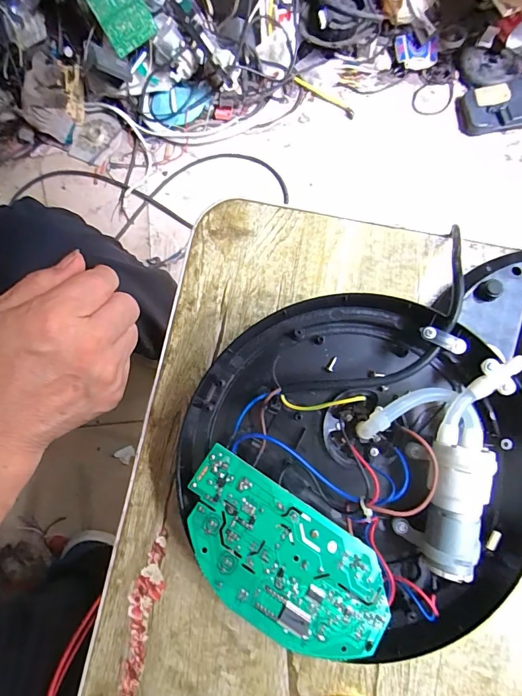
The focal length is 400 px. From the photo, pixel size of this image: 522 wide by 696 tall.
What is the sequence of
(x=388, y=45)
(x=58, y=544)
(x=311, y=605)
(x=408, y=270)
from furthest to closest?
(x=388, y=45) > (x=58, y=544) > (x=408, y=270) > (x=311, y=605)

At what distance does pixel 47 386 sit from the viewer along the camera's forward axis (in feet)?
0.804

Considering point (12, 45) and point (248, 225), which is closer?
point (248, 225)

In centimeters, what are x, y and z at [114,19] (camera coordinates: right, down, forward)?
(-28.0, -62.6, 76.2)

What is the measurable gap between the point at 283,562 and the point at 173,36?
955 millimetres

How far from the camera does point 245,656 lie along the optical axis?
270mm

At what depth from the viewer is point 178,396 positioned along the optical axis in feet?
0.998

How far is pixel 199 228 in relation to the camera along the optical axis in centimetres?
33.4

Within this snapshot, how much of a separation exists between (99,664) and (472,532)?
0.256 meters

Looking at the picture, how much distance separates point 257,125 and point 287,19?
0.220 meters

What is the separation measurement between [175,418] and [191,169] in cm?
72.7

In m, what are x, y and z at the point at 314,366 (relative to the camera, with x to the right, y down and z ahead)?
(0.037, 0.013, 0.283)

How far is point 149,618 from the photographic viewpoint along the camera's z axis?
10.73 inches

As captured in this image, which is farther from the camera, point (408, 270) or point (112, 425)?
point (112, 425)

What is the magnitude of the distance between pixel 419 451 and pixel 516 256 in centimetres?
17.7

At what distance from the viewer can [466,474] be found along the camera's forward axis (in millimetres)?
235

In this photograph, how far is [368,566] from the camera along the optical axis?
251mm

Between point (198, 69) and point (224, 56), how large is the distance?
0.061 metres

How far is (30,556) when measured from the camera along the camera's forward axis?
70.7 cm

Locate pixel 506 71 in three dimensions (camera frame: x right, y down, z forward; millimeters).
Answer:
(533, -601, 894)

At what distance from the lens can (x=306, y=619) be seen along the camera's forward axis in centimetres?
23.8

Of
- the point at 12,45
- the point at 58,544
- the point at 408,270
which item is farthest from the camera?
the point at 12,45

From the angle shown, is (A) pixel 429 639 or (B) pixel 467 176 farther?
(B) pixel 467 176
